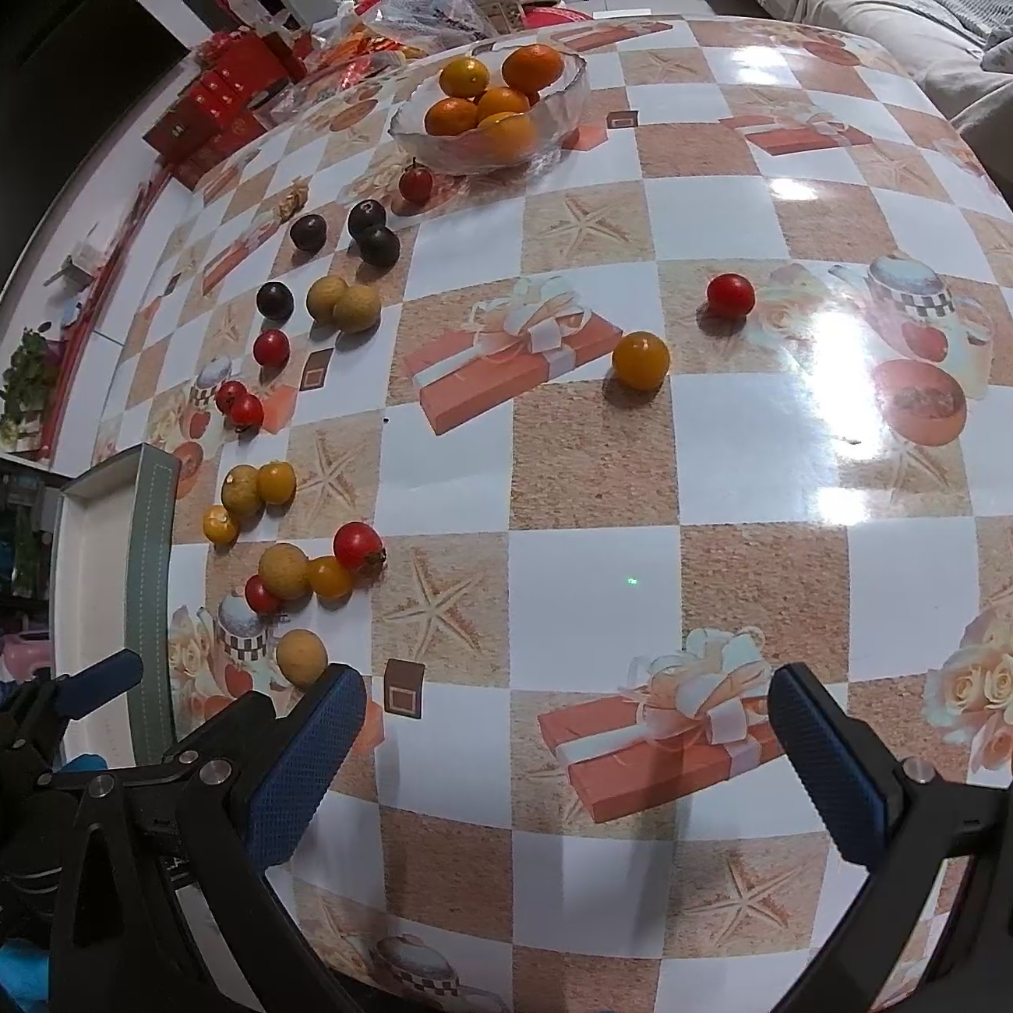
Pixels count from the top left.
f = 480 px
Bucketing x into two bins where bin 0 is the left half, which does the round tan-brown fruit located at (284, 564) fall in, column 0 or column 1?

column 0

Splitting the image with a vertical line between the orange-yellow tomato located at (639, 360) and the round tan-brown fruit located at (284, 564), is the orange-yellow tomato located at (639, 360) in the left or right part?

right

